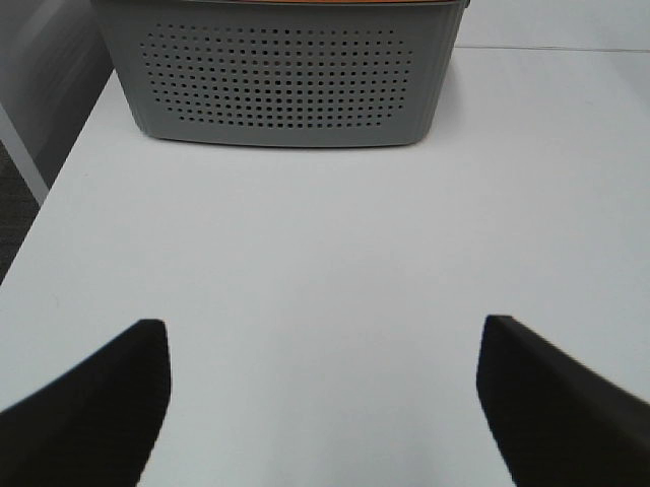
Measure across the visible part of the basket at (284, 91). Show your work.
True span ≈ 31.6 cm
Opposite edges: (118, 74), (445, 74)
Span in pixels = 445 − 118 = 327 px
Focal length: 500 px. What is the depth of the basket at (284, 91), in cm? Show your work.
Distance from the camera = focal length × true span / span in pixels = 500 × 31.6 / 327 = 48.3 cm
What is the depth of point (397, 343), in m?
0.397
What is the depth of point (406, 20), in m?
0.434
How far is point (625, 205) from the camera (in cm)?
50.6
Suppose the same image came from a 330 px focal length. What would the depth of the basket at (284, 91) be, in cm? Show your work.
Distance from the camera = focal length × true span / span in pixels = 330 × 31.6 / 327 = 31.9 cm
